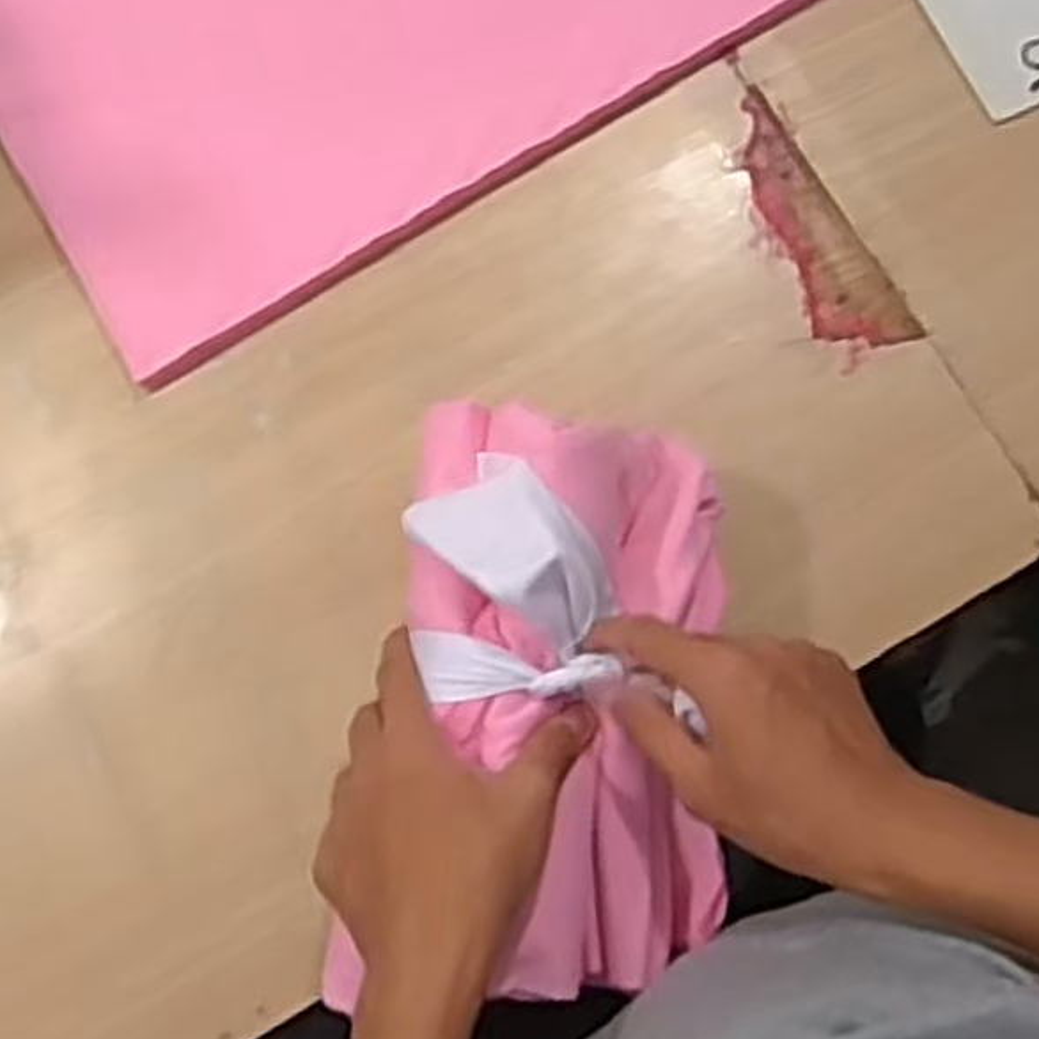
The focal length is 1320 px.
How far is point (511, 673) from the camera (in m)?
0.580
